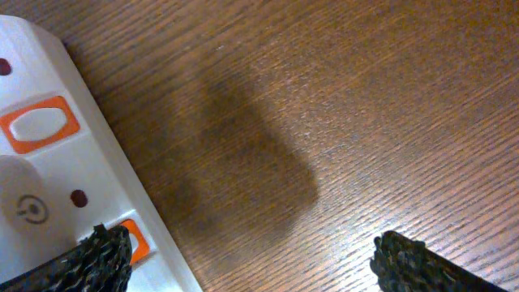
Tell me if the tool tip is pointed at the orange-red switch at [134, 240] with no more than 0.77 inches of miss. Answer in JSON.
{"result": false}
